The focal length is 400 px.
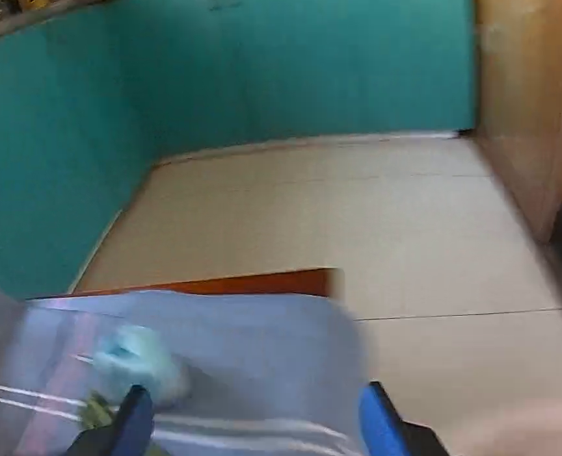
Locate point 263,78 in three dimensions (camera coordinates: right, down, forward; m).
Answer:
(-0.055, -0.538, 1.360)

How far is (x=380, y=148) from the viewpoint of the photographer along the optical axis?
1.432m

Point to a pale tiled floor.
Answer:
(363, 219)

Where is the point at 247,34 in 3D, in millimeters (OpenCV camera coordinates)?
(-105, -673, 1262)

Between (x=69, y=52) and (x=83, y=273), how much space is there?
2.260 feet

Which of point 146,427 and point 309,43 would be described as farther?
point 309,43

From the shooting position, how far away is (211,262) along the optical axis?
41.99 inches

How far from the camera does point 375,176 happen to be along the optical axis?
4.217 ft

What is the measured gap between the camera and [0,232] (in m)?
0.761

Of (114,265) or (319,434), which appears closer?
(319,434)

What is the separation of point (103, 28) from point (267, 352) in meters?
1.382

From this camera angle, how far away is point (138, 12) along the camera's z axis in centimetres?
121.3

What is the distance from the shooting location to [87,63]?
1118mm

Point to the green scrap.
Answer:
(99, 411)

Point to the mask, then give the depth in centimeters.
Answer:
(142,362), 21.5 centimeters

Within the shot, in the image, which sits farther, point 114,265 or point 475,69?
point 475,69

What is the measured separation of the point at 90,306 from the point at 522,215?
44.20 inches

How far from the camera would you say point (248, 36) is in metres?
1.266

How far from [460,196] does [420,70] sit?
1.586 ft

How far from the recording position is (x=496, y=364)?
68.1 centimetres
